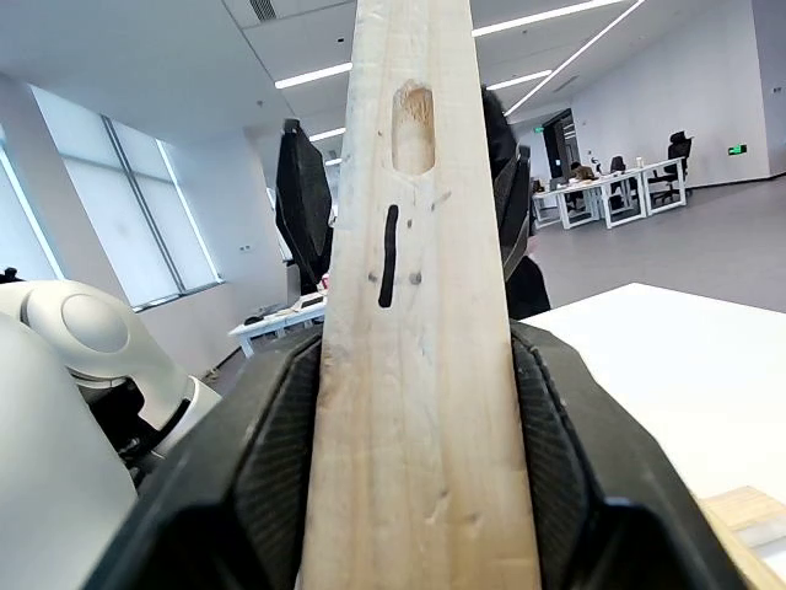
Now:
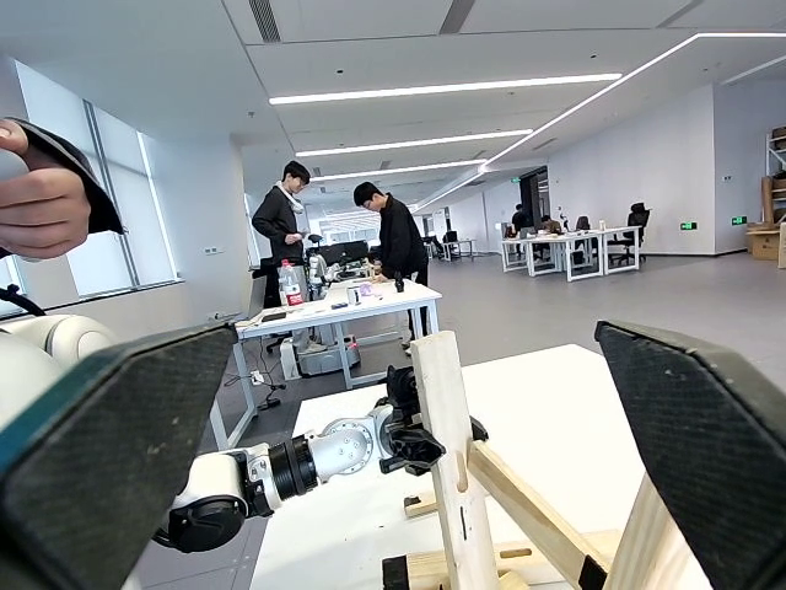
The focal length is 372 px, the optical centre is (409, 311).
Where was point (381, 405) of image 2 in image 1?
hidden
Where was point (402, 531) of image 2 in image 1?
hidden
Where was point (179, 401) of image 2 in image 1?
on the gripper
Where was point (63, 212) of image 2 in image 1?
moved
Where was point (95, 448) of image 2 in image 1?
on the gripper
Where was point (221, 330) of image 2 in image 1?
on the gripper
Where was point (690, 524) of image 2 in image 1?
on the gripper
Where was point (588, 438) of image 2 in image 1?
[675, 374]
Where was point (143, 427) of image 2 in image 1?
on the gripper
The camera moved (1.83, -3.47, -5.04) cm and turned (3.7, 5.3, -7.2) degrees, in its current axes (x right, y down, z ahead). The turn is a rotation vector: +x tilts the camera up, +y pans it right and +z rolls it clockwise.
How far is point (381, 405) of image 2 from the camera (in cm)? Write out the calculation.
Match in image 1: hidden, so can't triangulate
Depth ≈ 43.2 cm
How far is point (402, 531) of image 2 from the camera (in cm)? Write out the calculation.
Match in image 1: hidden, so can't triangulate
Depth ≈ 44.0 cm
